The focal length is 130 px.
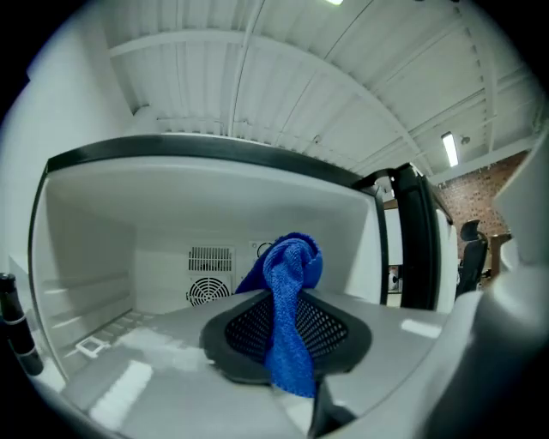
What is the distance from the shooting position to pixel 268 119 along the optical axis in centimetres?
157.8

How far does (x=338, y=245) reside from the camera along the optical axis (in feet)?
0.53

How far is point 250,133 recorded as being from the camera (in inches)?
71.79

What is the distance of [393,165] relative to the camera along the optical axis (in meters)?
2.23

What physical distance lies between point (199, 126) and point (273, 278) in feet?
8.16

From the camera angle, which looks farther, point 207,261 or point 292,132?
point 292,132

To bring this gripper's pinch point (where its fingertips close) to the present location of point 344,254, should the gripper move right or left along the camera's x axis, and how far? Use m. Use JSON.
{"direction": "right", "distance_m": 0.074}

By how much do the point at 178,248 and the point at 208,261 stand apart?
69mm

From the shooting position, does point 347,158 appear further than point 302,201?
Yes

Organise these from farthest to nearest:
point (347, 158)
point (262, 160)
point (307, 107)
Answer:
point (347, 158)
point (307, 107)
point (262, 160)

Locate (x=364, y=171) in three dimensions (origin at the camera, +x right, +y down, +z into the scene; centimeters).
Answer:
(204.4, -123.9, 269.7)

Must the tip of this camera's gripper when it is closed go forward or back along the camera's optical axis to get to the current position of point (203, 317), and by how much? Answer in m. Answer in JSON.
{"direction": "back", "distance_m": 0.055}

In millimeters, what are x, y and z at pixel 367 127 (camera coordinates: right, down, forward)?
(1366, -1492, 1509)

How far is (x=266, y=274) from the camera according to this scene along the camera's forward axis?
0.325 feet

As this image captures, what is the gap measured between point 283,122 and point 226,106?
83.8 centimetres

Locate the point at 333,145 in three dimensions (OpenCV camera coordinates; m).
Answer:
(0.956, -1.391, 2.017)

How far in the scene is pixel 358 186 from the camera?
117 mm

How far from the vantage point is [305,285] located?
3.98 inches

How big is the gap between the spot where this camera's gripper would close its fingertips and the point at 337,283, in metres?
0.09

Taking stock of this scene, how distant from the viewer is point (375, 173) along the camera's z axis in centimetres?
11.2

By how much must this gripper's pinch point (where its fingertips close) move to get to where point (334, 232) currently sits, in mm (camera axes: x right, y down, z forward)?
(68, -40, 60)

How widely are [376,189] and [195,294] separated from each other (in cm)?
34.2

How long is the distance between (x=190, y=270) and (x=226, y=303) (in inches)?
8.31

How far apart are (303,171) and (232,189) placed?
5.6 centimetres

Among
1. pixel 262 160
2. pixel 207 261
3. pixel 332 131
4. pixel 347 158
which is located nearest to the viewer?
pixel 262 160

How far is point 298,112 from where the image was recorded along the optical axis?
4.775ft

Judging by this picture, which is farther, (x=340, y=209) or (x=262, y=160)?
(x=340, y=209)
